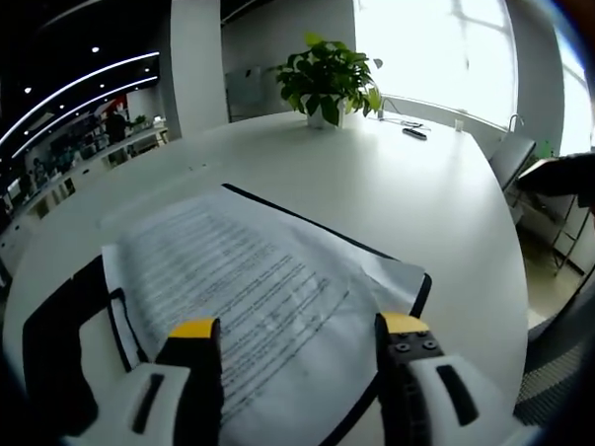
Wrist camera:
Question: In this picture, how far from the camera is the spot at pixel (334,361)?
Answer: approx. 10.1 cm

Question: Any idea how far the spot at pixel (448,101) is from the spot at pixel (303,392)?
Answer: approx. 231.5 cm

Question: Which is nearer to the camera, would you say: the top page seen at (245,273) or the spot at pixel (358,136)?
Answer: the top page seen at (245,273)

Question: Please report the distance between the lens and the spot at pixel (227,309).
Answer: approx. 13.4 cm

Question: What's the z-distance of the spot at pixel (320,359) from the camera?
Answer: approx. 10.2 cm

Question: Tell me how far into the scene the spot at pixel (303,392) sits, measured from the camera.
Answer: approx. 8.6 cm

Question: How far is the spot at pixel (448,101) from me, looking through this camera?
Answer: approx. 135.1 cm

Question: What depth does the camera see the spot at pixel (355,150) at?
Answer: approx. 46.0 cm

